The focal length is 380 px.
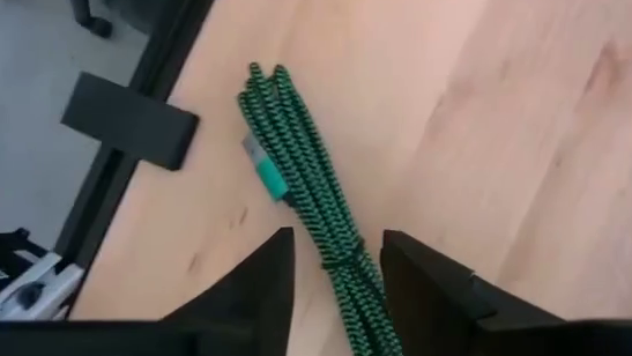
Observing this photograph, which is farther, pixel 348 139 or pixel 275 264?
pixel 348 139

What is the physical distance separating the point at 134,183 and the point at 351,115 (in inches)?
3.64

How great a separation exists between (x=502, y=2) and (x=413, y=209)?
0.277ft

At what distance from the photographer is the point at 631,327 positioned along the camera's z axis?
0.119 ft

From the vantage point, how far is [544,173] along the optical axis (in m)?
0.135

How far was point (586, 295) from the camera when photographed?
13.1cm

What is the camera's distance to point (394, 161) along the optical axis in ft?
0.461

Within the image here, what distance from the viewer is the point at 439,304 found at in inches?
2.78

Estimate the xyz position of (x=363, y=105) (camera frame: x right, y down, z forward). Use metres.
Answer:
(0.018, -0.028, 0.143)

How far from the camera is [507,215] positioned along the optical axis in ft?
0.443

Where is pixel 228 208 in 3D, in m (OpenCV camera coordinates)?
(-0.035, 0.012, 0.147)

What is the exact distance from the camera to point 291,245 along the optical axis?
9.2 cm

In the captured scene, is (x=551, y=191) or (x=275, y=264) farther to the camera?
(x=551, y=191)

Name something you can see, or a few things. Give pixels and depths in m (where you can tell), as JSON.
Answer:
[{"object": "black frame rail", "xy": [179, 32], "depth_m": 0.154}, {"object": "green cable", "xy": [310, 199]}]

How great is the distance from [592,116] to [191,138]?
15.0 centimetres

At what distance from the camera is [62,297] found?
0.487 feet

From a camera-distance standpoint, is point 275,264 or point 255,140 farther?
point 255,140

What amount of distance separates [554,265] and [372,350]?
2.77 inches
